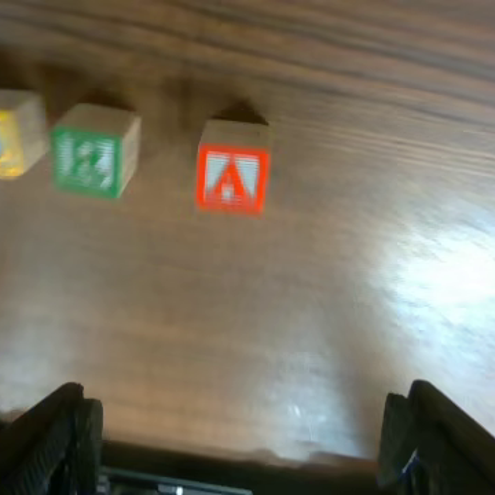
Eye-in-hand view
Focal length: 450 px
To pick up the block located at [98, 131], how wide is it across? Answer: approximately 4 cm
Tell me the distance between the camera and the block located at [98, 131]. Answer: approximately 18 cm
